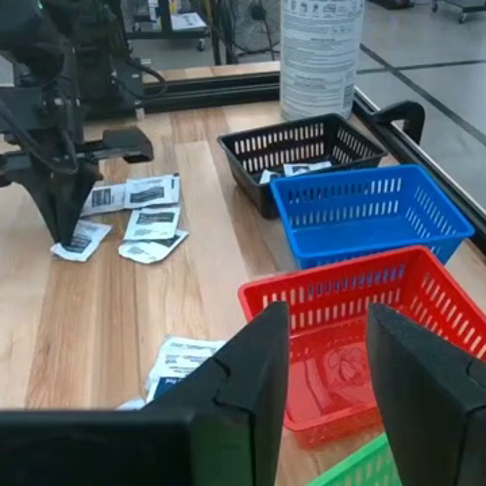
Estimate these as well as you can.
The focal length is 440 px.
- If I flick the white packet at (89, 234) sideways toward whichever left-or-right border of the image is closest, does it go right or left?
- left
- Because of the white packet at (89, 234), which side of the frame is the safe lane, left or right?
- right
